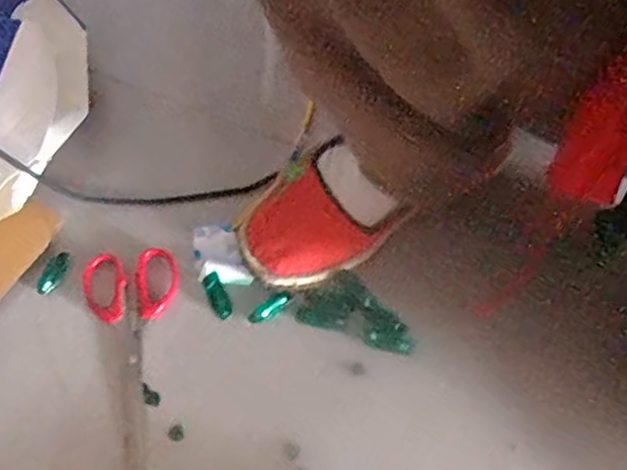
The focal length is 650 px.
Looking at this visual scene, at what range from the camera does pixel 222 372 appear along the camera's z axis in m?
0.44

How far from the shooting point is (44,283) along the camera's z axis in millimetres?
465

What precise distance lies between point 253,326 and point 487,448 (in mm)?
173

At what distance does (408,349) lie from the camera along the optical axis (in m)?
0.45

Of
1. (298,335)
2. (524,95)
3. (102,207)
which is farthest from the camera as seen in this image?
(102,207)

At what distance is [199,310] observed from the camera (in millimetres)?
463

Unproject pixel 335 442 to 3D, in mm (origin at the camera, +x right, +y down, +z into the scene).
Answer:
(14, 135, 425)

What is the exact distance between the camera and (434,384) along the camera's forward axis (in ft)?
1.44

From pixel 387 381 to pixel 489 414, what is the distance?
69mm

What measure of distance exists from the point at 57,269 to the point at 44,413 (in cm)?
10.7

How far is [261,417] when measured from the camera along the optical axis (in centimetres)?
42.9

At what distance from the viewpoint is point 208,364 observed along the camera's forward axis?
0.44 m

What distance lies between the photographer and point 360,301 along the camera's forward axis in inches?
18.15

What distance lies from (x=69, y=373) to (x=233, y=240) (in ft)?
0.50

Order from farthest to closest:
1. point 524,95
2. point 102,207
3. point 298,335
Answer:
point 102,207, point 298,335, point 524,95

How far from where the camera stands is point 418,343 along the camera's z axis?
449 millimetres

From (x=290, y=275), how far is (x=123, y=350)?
12.8 centimetres

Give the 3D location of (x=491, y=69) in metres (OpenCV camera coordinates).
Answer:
(0.109, -0.102, 0.410)

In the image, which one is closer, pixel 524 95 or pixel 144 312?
pixel 524 95

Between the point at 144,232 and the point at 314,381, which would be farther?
the point at 144,232

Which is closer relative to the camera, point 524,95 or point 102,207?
point 524,95

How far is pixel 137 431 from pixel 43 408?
2.58 inches

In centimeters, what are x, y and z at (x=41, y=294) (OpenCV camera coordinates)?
(-19.9, 4.3, 46.0)
